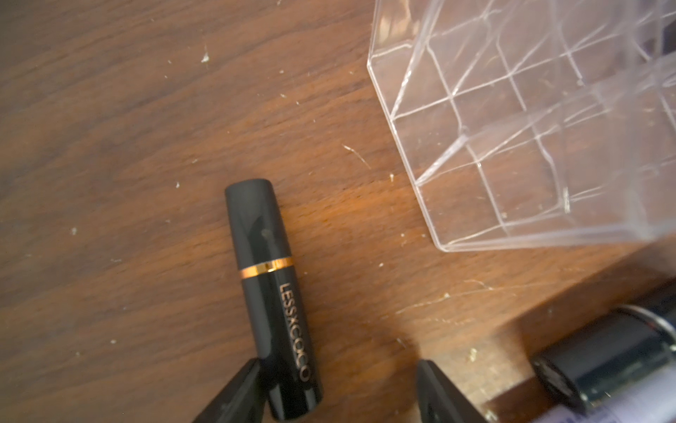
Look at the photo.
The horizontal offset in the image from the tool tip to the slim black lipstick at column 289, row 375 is 1.7 cm left.
